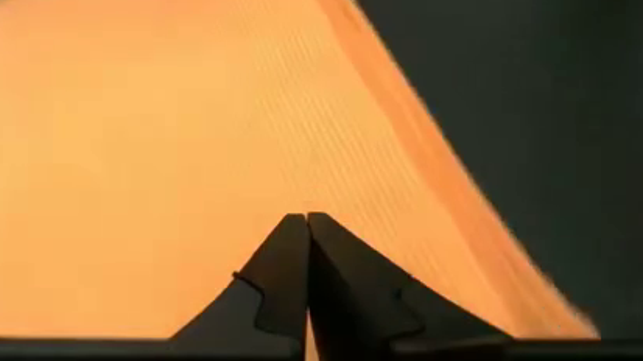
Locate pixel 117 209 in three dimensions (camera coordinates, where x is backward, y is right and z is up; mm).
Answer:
(-157, -66, -9)

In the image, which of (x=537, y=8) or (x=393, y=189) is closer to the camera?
(x=393, y=189)

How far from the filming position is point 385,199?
0.507 feet

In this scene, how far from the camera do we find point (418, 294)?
0.072m

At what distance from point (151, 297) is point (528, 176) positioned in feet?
0.375

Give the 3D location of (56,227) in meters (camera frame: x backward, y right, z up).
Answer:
(-0.156, -0.086, -0.016)

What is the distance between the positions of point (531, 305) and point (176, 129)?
0.119 metres

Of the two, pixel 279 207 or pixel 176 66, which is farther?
pixel 176 66

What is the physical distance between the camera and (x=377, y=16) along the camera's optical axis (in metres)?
0.192

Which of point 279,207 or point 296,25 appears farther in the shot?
point 296,25

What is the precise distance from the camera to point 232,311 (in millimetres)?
63

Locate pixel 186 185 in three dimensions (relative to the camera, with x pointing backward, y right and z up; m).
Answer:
(-0.160, -0.044, -0.002)

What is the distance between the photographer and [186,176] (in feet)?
0.530

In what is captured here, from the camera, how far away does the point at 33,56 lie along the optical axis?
0.196 meters

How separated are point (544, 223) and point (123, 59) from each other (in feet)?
0.513

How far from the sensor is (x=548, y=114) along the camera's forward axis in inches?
6.48

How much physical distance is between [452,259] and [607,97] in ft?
0.242

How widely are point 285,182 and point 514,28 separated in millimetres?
98

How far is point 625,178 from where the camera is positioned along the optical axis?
153 mm

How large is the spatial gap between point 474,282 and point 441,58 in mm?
79

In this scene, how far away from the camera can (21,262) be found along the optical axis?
0.151 meters
